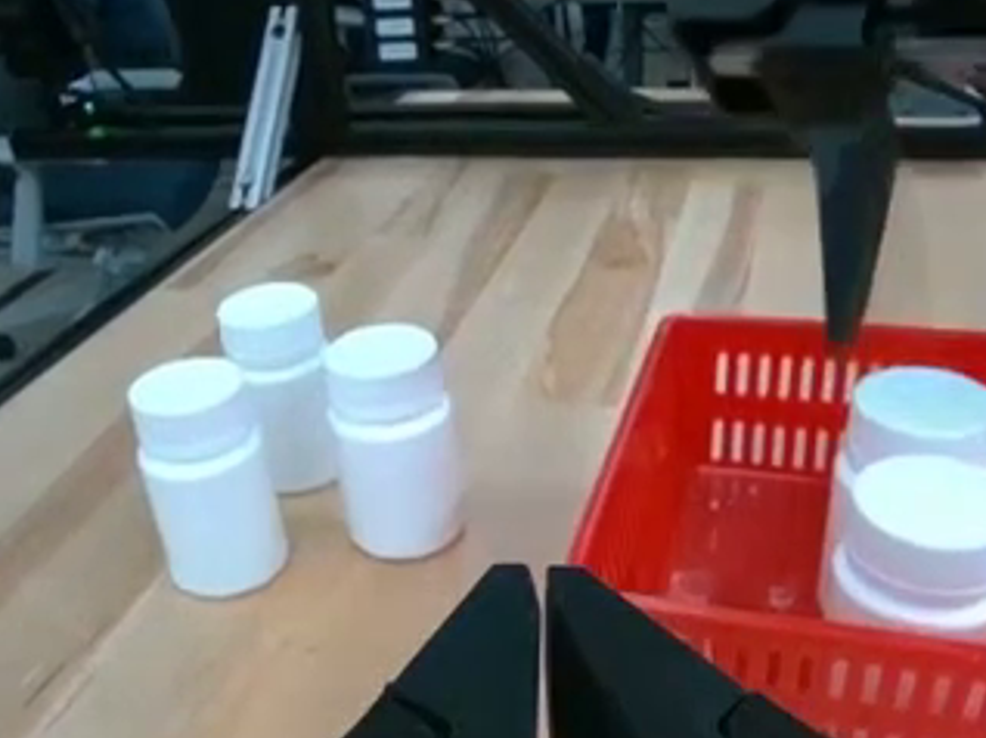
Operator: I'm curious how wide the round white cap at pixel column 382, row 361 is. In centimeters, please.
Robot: 3.4 centimeters
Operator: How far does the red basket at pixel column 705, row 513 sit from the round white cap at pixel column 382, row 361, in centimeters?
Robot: 12.3 centimeters
